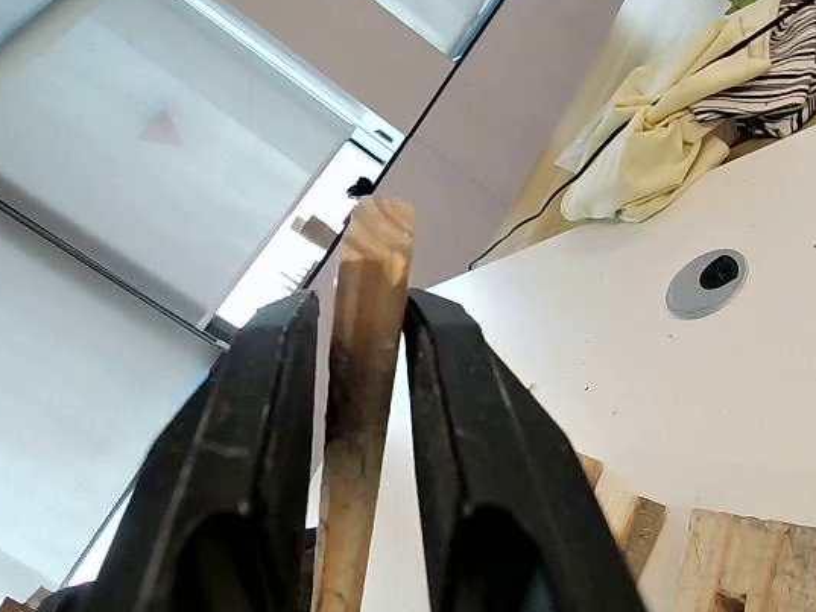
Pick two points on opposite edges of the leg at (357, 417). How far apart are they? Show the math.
Actual span ≈ 1.3 cm
Endpoints: (327, 414), (388, 422)
Span in pixels = √((388 - 327)² + (422 - 414)²) = 62 px
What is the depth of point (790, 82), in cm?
34.2
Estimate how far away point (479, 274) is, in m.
0.737
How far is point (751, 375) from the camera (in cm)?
25.4
